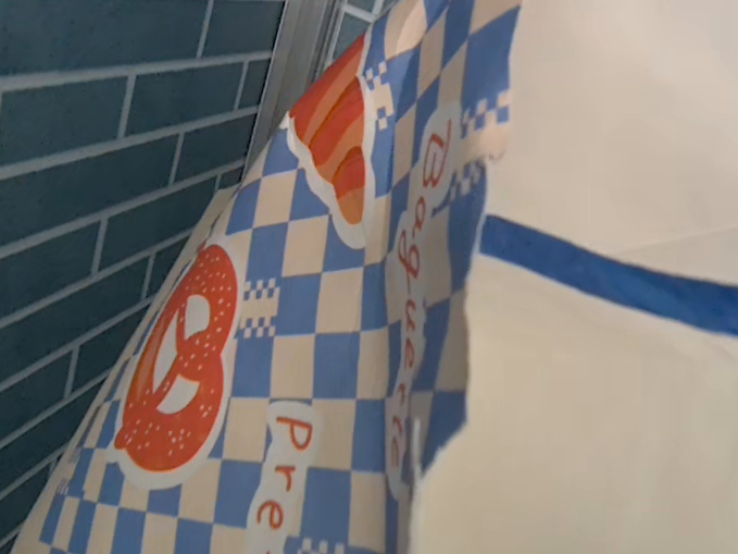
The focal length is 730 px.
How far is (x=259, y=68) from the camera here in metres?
0.564

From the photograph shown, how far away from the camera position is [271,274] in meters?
0.156

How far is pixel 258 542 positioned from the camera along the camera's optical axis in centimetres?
14.7

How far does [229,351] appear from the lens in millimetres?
160

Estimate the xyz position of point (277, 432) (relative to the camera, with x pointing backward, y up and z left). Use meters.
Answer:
(-0.149, -0.028, 0.017)

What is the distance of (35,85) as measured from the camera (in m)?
0.358

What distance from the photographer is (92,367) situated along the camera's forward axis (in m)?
0.548

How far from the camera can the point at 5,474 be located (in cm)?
50.2

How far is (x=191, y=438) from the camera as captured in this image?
16.1cm

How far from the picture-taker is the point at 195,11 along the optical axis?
0.452 metres

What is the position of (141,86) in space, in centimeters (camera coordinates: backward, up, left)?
(-44.1, 10.9, 13.6)
